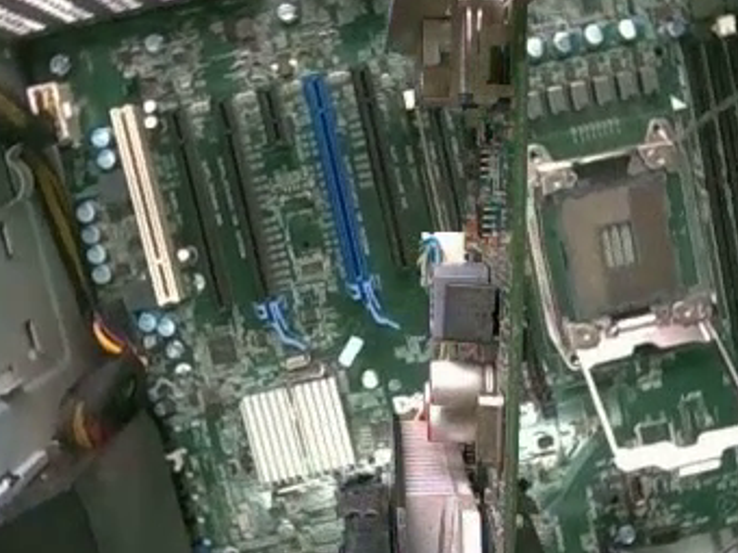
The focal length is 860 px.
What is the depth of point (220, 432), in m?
0.385
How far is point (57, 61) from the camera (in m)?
0.365
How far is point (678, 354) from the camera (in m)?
0.389
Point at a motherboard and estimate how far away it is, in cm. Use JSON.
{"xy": [285, 211], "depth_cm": 37.6}
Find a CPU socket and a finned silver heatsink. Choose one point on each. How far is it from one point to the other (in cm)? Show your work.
CPU socket: at (621, 291), depth ~ 38.2 cm
Finned silver heatsink: at (294, 423), depth ~ 38.0 cm
Difference in the image plane ~ 15.8 cm
Depth difference = 38.2 - 38.0 = 0.2 cm
Total distance = sqrt(difference in the image plane**2 + depth difference**2) = sqrt(15.8**2 + 0.2**2) = 15.8 cm
